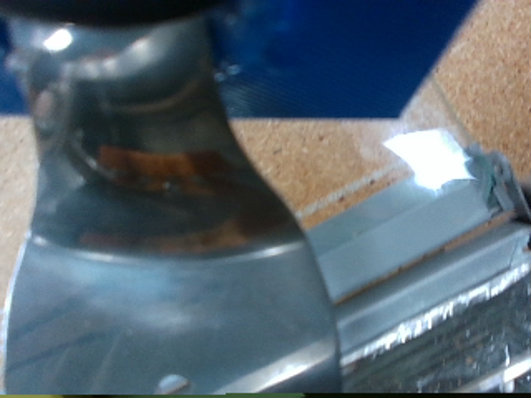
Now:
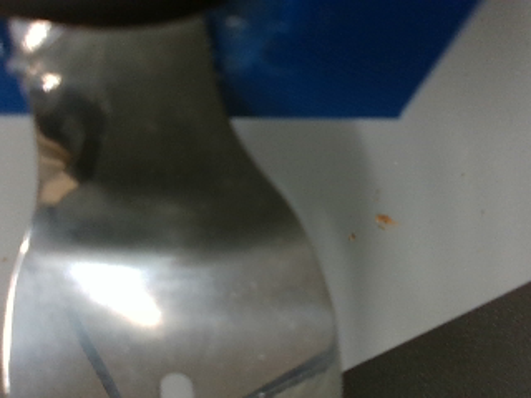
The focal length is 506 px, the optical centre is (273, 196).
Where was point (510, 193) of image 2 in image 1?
out of view
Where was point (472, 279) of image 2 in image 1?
out of view
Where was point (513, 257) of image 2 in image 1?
out of view
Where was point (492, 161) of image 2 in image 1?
out of view
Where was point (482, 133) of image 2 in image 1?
out of view
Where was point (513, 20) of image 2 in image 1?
out of view
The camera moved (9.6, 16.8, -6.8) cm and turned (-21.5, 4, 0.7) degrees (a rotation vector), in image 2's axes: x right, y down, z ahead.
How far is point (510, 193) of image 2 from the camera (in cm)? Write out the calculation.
Same point in image 1: out of view, so can't triangulate
Depth by eye ≈ 13.5 cm
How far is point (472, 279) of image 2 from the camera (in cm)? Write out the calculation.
Same point in image 1: out of view, so can't triangulate
Depth by eye ≈ 14.5 cm
